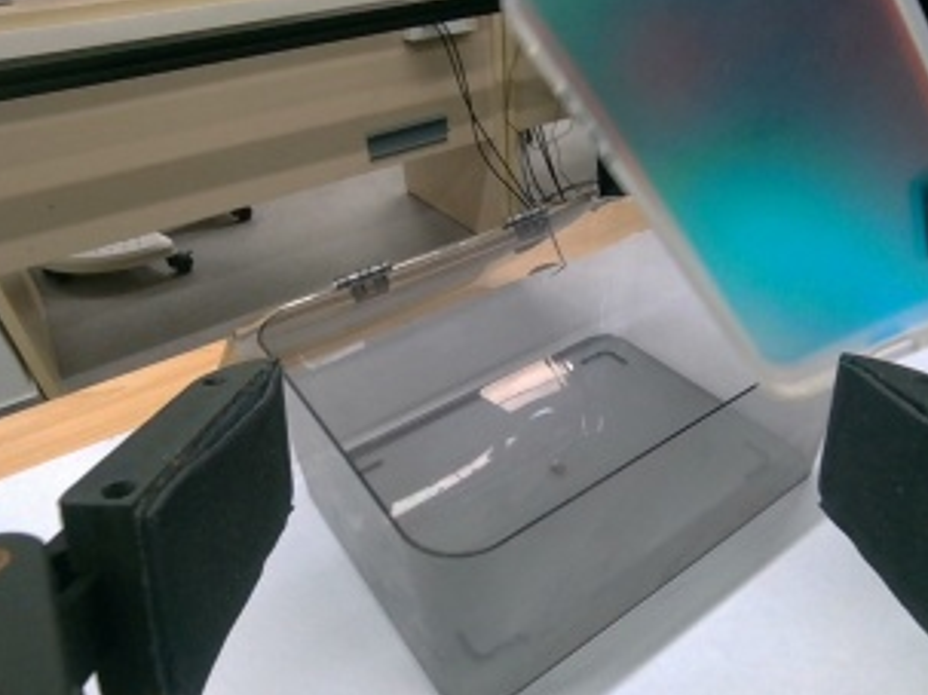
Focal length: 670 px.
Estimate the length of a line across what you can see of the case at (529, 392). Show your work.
True size: about 19.3 cm
Edge pixels: (438, 256), (659, 587)
Apparent size = sqrt((659 - 438)^2 + (587 - 256)^2) = 398 px
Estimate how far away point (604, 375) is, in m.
0.415
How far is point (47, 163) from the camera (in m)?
1.167
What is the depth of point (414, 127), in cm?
153.0
